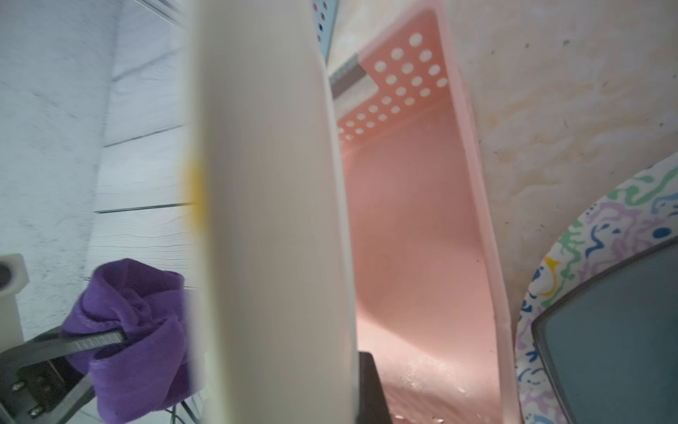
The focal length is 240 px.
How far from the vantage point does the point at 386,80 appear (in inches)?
6.10

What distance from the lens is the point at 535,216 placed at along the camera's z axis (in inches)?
5.55

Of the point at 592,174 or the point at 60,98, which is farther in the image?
the point at 60,98

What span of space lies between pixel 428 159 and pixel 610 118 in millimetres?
93

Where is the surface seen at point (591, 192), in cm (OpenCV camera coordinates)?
(14.0, -1.6, 12.9)

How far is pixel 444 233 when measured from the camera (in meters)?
0.190

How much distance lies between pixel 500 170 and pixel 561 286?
0.068m

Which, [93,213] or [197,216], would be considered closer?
[197,216]

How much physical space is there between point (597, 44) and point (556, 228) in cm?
9.7

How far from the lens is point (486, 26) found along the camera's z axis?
6.22 inches

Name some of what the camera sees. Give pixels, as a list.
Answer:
- basket floor [414,219]

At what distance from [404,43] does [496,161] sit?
0.088 meters

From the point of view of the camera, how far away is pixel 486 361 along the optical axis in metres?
0.162

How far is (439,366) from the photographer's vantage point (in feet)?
0.570

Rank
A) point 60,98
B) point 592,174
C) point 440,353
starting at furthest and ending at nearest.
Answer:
point 60,98
point 440,353
point 592,174

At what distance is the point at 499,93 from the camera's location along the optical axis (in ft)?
0.499

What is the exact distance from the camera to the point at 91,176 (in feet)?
1.779

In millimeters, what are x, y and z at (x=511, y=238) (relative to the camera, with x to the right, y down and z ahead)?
(108, 8, 145)
